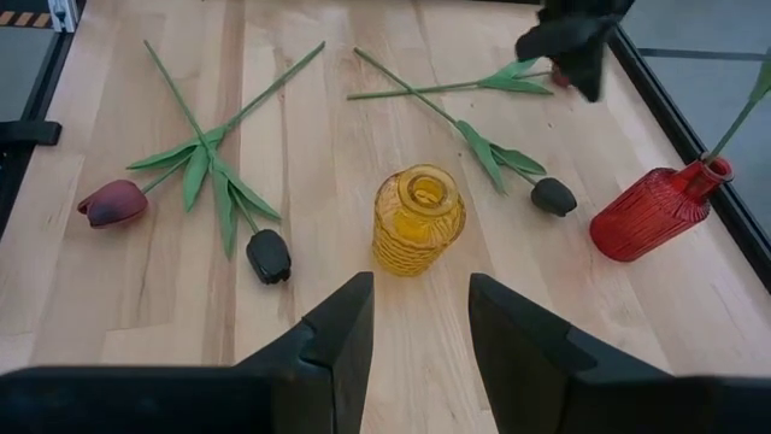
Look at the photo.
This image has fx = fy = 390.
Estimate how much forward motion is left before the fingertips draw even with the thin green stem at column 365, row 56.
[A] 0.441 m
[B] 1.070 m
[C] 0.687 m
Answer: A
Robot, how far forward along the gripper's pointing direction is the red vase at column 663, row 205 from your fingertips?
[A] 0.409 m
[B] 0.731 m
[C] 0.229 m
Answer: C
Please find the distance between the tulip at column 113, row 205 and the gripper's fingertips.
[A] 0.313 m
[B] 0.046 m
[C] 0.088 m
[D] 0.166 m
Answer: A
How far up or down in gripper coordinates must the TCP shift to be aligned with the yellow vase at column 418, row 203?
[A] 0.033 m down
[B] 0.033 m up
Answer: A
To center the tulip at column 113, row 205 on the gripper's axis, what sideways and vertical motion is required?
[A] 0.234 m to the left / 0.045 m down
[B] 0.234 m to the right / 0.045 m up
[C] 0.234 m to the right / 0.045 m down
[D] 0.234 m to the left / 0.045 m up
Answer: A
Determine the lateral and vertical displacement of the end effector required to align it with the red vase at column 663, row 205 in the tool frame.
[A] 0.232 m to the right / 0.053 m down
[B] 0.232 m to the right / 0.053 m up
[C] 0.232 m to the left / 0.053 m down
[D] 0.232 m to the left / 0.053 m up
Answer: A
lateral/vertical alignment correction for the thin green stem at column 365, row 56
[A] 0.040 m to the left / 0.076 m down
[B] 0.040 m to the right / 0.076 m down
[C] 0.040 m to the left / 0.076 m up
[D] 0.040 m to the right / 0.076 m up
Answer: C
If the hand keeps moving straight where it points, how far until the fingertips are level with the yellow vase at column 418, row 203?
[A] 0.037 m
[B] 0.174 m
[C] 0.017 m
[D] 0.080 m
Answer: B
